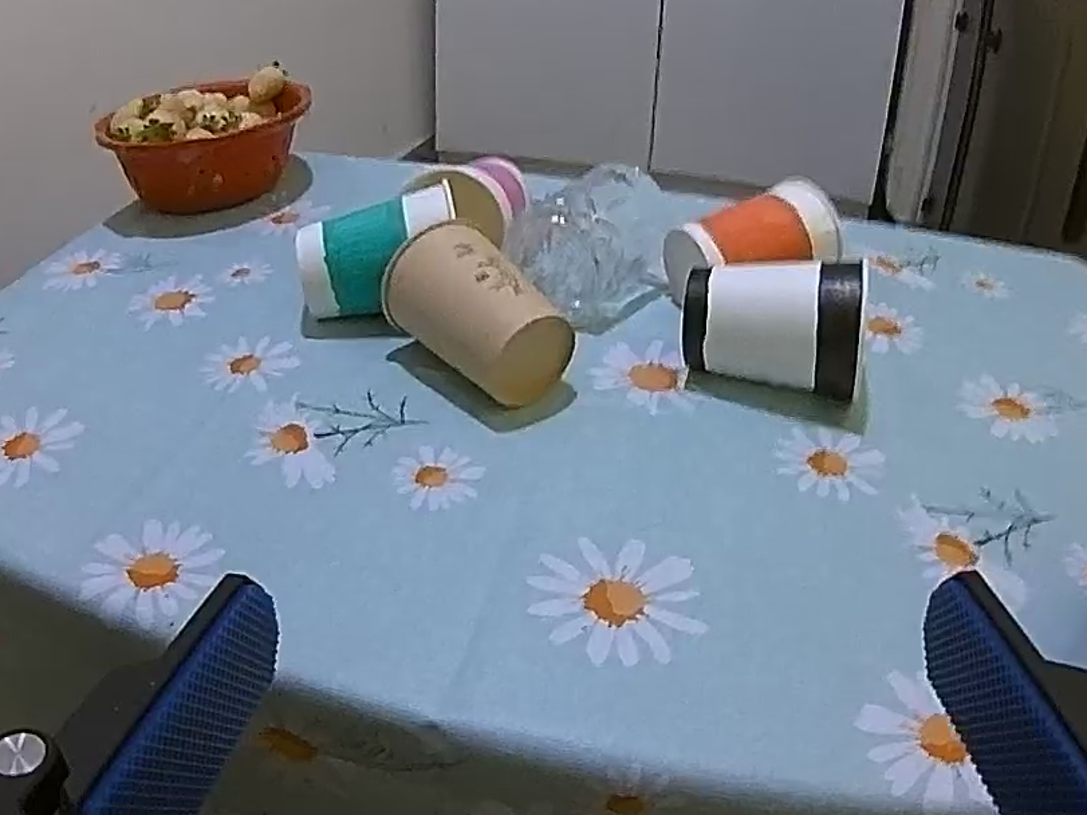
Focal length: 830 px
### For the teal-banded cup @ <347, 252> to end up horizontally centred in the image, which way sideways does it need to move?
right

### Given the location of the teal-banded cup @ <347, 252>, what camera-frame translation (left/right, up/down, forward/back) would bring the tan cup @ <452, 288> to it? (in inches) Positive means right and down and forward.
-2.6, -1.0, 1.6

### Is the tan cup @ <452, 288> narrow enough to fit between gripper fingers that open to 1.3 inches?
No.

